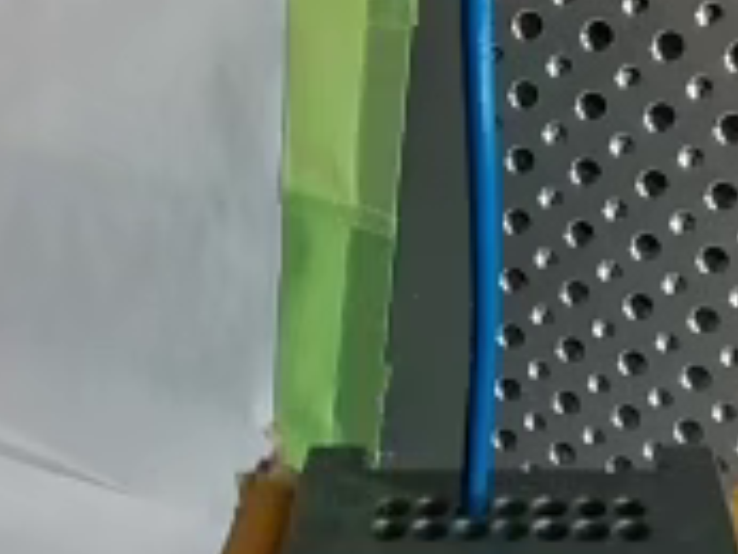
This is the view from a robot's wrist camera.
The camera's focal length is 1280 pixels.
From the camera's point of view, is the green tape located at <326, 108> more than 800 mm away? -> no
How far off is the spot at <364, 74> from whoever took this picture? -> That's 38.8 cm.
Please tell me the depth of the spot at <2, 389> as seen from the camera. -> The camera is 54.1 cm from the spot at <2, 389>.
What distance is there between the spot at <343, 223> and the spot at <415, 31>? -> My estimate is 7.0 cm.
